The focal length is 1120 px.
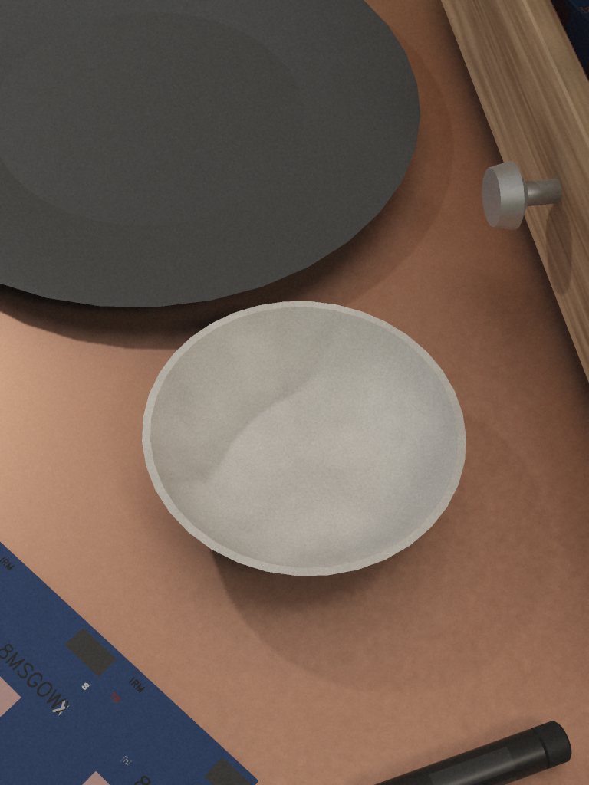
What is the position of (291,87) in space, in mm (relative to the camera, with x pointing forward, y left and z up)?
(548, 2, 150)

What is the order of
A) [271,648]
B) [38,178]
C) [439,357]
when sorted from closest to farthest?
[271,648], [439,357], [38,178]

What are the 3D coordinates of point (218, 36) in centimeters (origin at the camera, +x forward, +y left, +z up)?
(56.8, 3.8, 18.1)

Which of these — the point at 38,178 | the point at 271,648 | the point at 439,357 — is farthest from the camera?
the point at 38,178

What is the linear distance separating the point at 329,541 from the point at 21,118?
262 mm

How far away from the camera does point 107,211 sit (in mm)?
498

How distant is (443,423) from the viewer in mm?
420

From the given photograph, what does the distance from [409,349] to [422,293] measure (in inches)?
2.27

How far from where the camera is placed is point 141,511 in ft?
1.373

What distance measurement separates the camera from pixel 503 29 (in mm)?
497

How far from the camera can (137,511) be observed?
0.419 metres

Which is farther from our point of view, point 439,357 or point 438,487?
point 439,357

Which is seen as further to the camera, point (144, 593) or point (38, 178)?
point (38, 178)

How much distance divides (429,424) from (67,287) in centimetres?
15.9

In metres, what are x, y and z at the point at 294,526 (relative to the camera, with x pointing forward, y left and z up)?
(0.413, 0.000, -0.049)

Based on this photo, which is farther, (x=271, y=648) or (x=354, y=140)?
(x=354, y=140)

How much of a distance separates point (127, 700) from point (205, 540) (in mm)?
58

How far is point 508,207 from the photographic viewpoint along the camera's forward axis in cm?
44.4

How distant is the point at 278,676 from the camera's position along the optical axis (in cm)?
38.5

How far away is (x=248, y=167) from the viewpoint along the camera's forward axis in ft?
1.694

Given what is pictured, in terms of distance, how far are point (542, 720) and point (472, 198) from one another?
243 mm

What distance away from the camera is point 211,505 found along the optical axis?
16.18 inches

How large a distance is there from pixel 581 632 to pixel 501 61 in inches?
10.16
